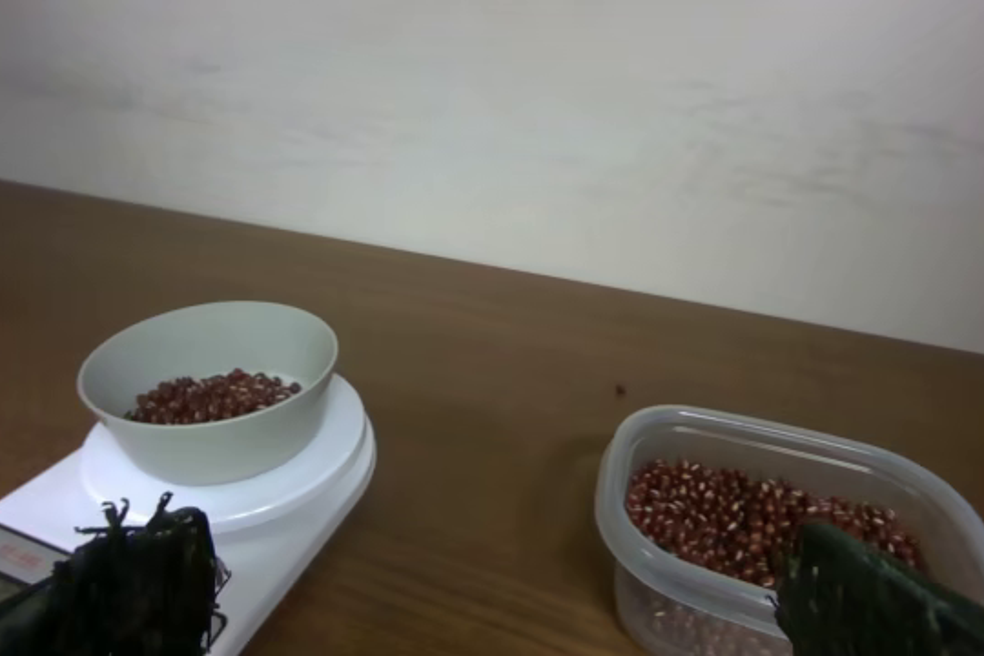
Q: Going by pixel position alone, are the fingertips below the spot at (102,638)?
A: nope
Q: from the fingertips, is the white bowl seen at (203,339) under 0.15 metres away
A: nope
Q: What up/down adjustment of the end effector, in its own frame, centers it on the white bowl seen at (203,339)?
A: 0.079 metres down
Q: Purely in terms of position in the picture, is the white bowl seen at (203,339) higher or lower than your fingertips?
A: higher
